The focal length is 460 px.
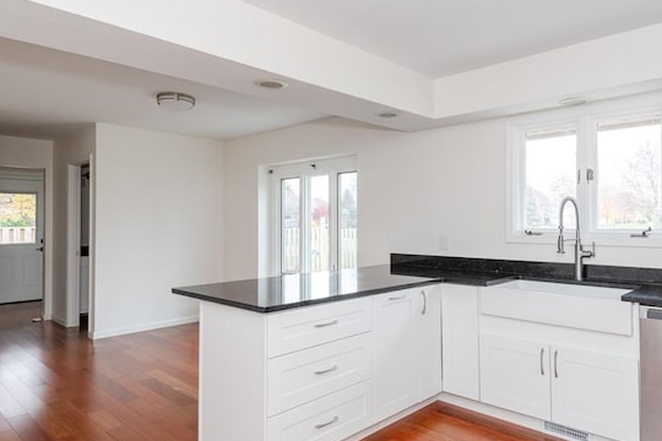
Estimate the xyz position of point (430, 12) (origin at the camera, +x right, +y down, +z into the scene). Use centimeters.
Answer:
(53, -109, 239)

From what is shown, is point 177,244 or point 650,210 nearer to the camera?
point 650,210

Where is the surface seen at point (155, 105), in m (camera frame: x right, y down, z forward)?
(-1.61, -1.05, 4.30)

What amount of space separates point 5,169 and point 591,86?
296 inches

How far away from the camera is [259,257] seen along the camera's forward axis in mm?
5534

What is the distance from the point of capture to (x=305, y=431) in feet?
7.53

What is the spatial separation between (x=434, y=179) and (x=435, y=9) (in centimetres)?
165

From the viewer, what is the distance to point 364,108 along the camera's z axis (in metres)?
3.18

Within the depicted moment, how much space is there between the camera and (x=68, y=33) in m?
1.92

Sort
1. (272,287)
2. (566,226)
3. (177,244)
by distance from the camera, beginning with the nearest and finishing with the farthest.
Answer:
(272,287) < (566,226) < (177,244)

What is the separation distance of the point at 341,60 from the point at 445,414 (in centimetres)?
234

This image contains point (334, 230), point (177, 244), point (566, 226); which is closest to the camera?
point (566, 226)

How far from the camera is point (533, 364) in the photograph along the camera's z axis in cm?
267

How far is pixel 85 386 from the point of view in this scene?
11.7 ft

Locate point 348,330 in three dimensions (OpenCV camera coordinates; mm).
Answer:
(99, 598, 2517)

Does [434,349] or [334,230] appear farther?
[334,230]

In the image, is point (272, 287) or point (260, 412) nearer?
point (260, 412)

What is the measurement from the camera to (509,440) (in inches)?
102

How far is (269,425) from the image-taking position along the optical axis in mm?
2131

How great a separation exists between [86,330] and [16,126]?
7.99 feet

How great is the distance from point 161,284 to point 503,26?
4606 mm

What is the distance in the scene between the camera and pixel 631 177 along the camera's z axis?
2861mm

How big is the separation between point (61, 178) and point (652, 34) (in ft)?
20.4
